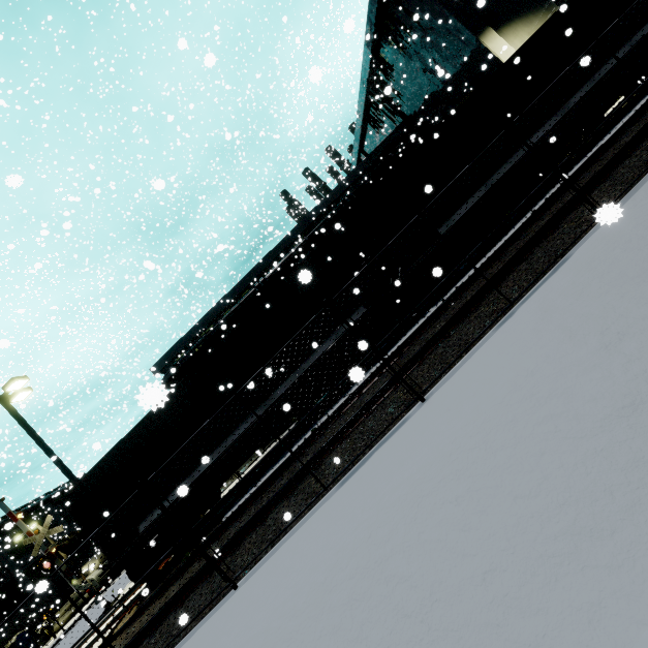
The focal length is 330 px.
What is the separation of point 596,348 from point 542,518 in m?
1.62

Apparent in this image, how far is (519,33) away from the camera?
1909cm

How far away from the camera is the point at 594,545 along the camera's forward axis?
2042mm

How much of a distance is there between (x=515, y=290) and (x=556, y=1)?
18.9 m

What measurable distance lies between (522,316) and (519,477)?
2.83 m

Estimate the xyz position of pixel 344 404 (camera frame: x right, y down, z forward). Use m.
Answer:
(0.53, 2.09, 8.56)

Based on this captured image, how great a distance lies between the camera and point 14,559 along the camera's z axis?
39757 millimetres

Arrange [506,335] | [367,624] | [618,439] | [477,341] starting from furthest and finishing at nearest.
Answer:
[477,341] → [506,335] → [367,624] → [618,439]

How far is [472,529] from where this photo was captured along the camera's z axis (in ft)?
8.67

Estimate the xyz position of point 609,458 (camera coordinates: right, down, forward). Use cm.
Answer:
(202, 95, 235)

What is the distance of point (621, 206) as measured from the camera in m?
5.22

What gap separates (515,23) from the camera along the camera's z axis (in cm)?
1914

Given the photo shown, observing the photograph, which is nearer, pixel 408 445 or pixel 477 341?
pixel 408 445

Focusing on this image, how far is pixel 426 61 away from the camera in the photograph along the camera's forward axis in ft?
75.7

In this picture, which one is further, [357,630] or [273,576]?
[273,576]

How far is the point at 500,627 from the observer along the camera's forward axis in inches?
82.0

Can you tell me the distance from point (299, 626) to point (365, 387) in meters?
5.70

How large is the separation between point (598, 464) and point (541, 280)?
3828mm

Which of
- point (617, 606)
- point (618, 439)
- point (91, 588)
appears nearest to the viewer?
point (617, 606)

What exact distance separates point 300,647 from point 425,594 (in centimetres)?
134

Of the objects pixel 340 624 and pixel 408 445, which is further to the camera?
pixel 408 445

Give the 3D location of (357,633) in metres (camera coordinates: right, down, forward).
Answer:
(0.27, 2.50, 2.70)

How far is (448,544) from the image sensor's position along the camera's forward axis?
2.69 m
